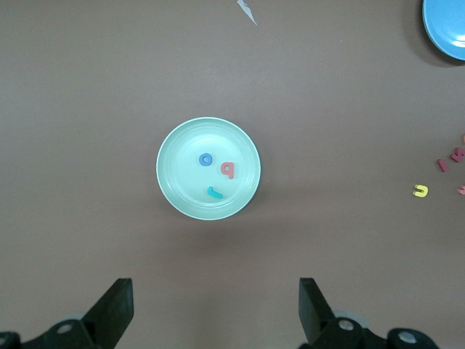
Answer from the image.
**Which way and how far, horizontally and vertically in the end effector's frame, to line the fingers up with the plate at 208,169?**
left: 4.1 cm and up: 4.5 cm

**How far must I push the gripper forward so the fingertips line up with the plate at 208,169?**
39.3 cm

